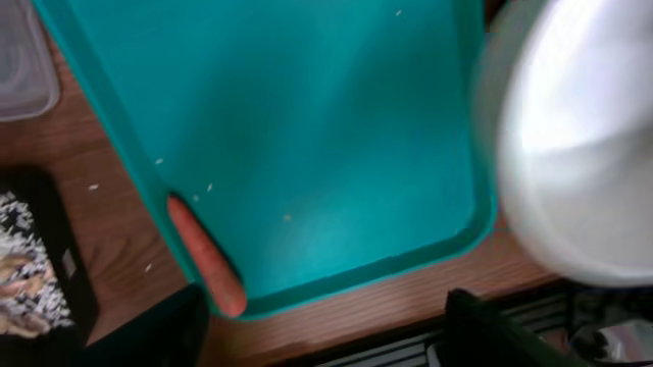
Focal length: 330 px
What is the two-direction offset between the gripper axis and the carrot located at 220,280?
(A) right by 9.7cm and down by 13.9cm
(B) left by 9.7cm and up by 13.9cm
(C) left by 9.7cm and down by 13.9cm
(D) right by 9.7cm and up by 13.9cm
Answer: (C)
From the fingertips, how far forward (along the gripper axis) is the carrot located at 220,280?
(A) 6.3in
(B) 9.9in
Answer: (A)
